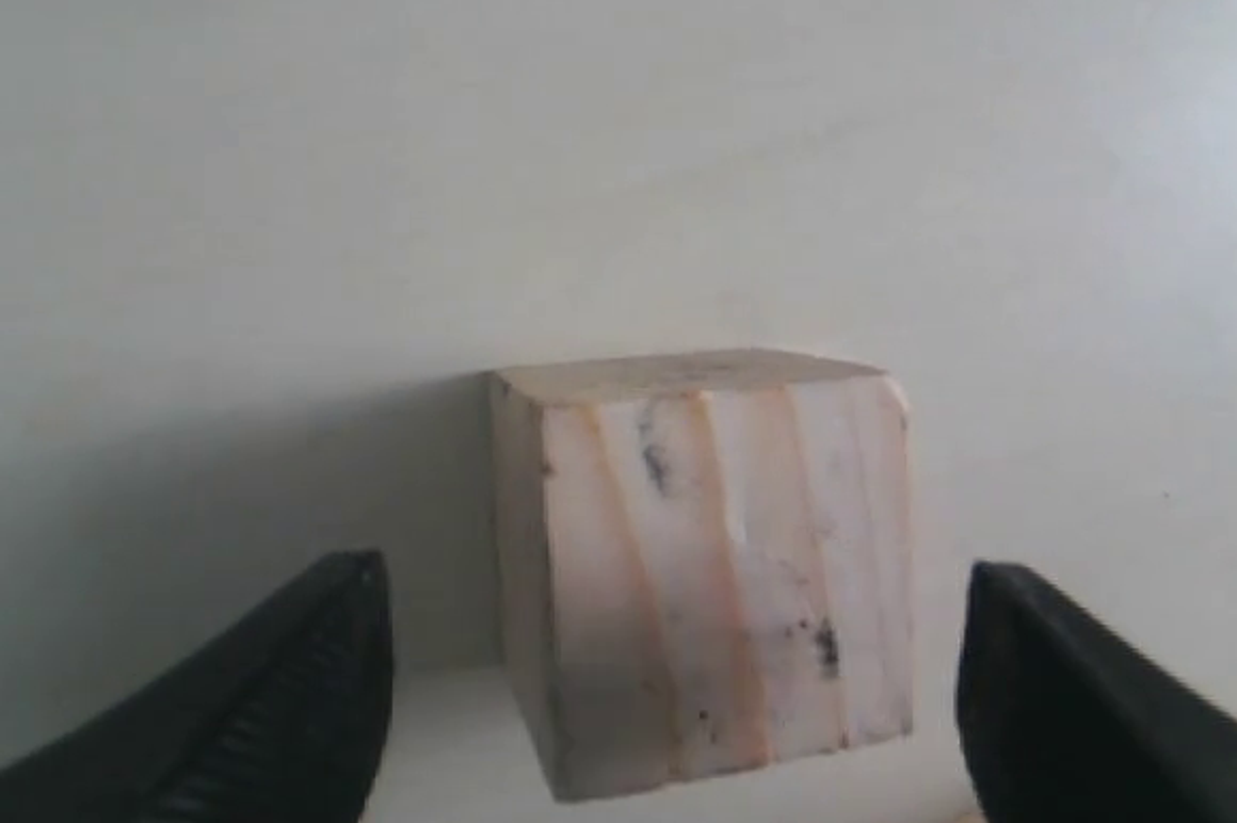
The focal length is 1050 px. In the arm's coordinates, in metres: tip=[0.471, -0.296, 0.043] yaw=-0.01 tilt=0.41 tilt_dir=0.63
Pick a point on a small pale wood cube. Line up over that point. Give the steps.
Small pale wood cube: pixel (704, 508)
Where the gripper would land: (681, 622)
Error right in the picture ≈ 0.003 m
Error up in the picture ≈ 0.013 m
Picture right, in the arm's axes = (cos(yaw), sin(yaw)) = (cos(-0.01), sin(-0.01)) = (1.000, -0.010)
Picture up, in the arm's axes = (-sin(yaw), cos(yaw)) = (0.010, 1.000)
Move = error right × picture right + error up × picture up = 0.003 × (1.000, -0.010) + 0.013 × (0.010, 1.000) = (0.003, 0.013) m
Target = tip + move = (0.471, -0.296) + (0.003, 0.013) = (0.474, -0.283) m
Length of the move = √(0.003² + 0.013²) = 0.013 m
Lined up to begin with (within 0.02 m)? 0.013 < 0.02, so yes
